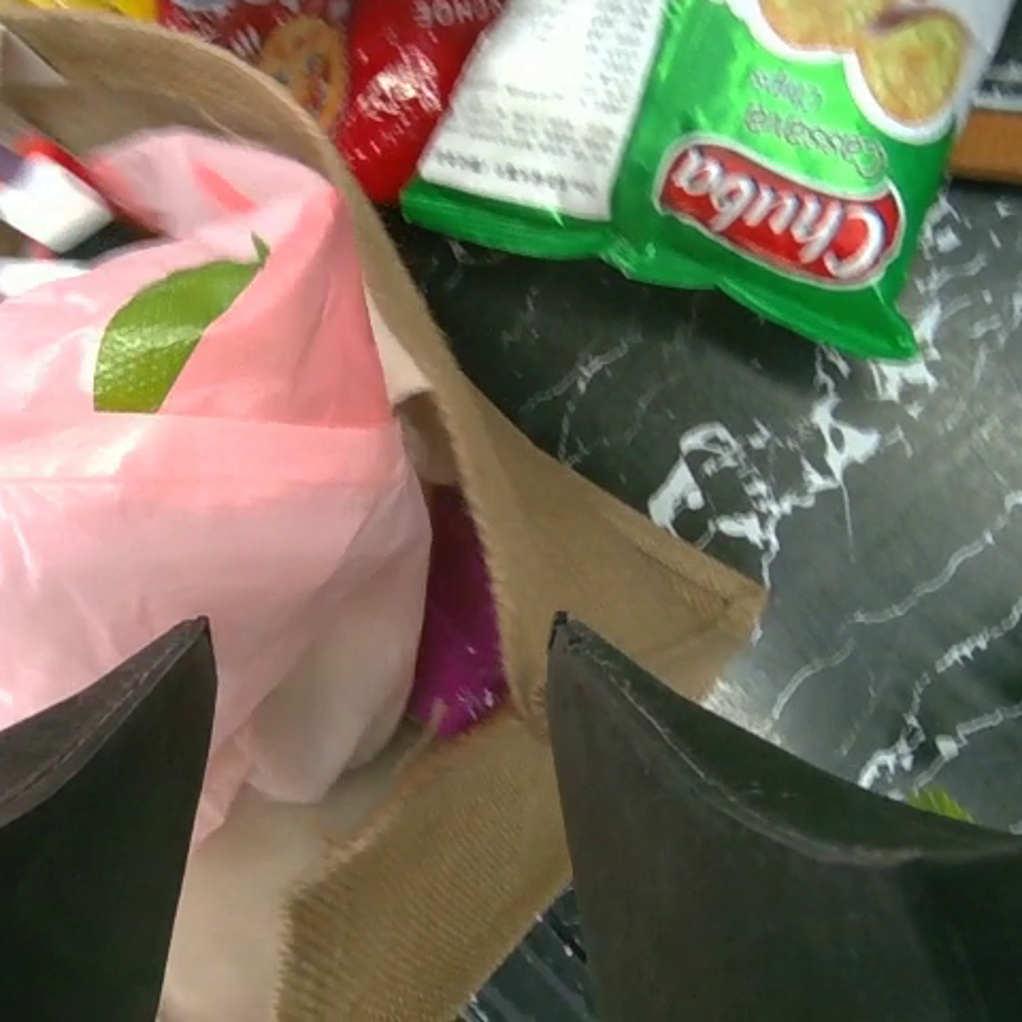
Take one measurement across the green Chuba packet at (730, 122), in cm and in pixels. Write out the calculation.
Actual size ≈ 15.3 cm
Endpoints: (475, 53), (941, 179)
Apparent size = √((941 - 475)² + (179 - 53)²) = 483 px
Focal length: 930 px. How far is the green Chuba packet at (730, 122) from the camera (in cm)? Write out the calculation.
Distance from the camera = focal length · actual size / apparent size = 930 · 15.3 / 483 = 29.5 cm
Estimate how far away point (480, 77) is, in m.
0.32
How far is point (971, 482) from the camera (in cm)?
34.6
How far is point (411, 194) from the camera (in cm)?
34.2
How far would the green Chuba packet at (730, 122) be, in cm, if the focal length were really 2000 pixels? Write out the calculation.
Distance from the camera = focal length · actual size / apparent size = 2000 · 15.3 / 483 = 63.4 cm
